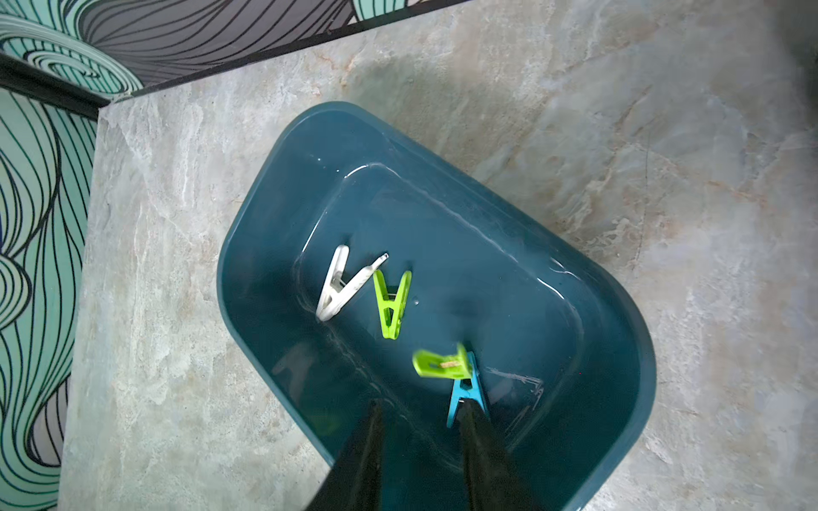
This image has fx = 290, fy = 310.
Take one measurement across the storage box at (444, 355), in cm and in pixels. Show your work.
Actual size ≈ 25.4 cm
Opposite edges: (238, 211), (611, 472)
Size in the image = √((611 − 238)² + (472 − 211)²) = 455 px
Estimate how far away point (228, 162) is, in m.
0.295
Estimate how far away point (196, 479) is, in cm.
27.6
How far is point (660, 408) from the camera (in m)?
0.163
